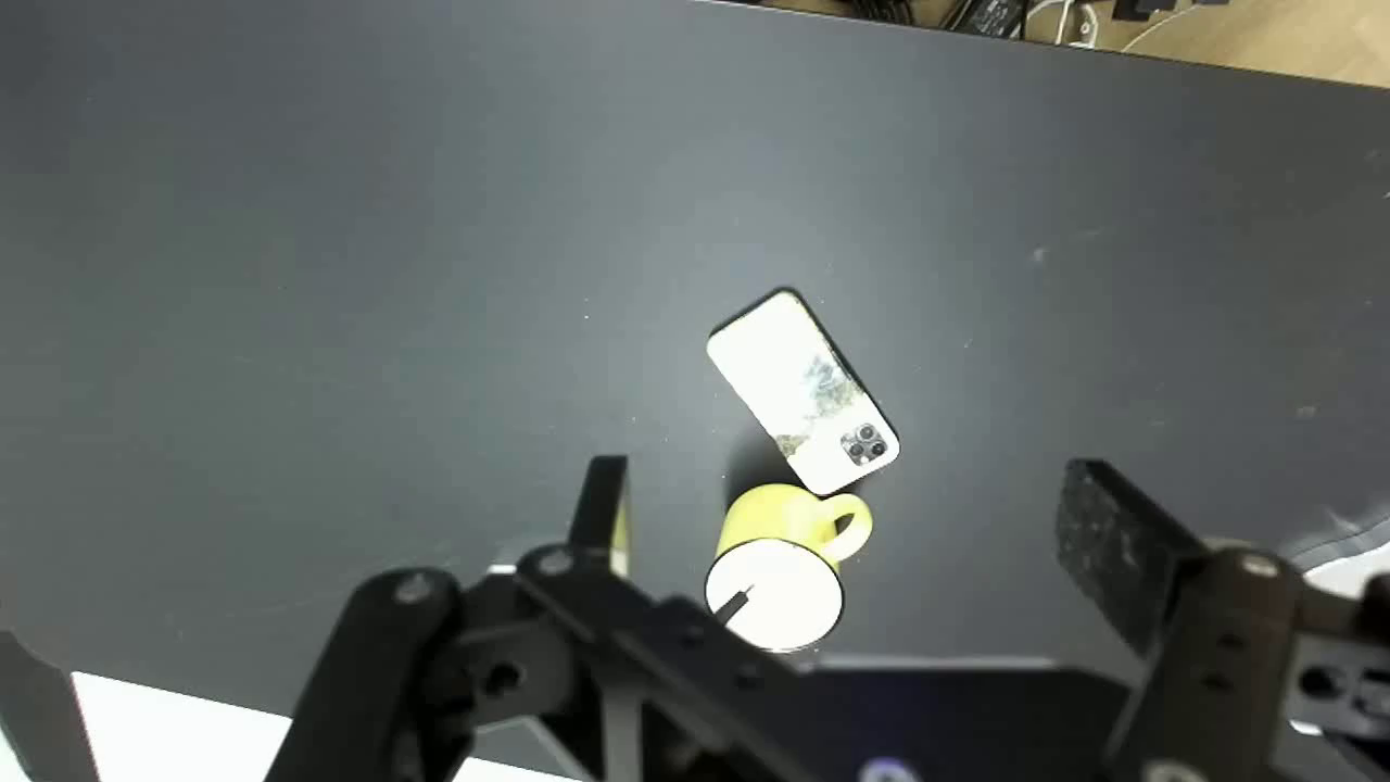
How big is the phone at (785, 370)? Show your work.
Physical size ≈ 15.0 cm
Opposite edges: (745, 313), (860, 477)
Size in the image = √((860 − 745)² + (477 − 313)²) = 200 px
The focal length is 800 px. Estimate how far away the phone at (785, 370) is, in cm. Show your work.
Distance = focal length × physical size / size in the image = 800 × 15.0 / 200 = 60.0 cm
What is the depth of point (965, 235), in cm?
51.1
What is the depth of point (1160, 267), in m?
0.50
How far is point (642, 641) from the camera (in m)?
0.09
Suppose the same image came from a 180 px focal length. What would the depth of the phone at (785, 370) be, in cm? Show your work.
Distance = focal length × physical size / size in the image = 180 × 15.0 / 200 = 13.5 cm
